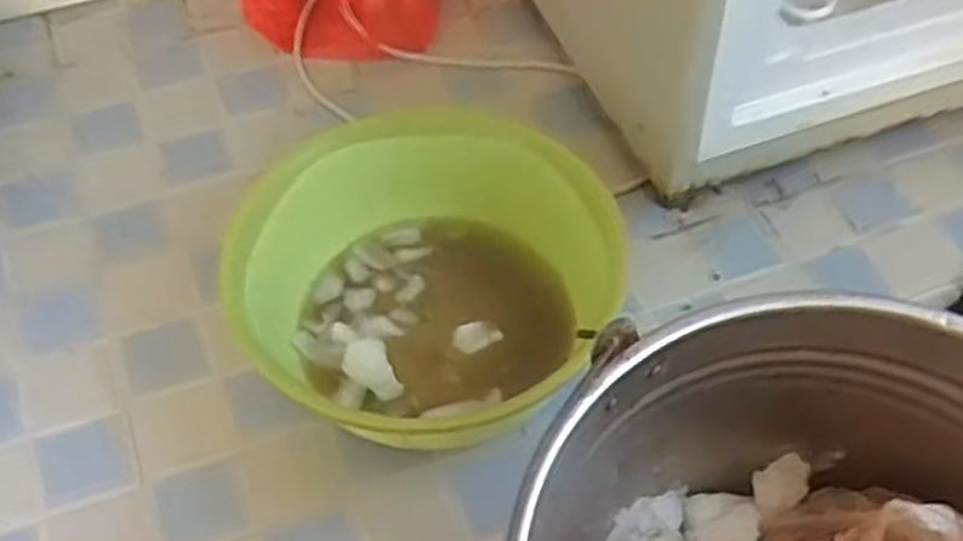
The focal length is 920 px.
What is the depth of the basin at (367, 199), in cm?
74.7
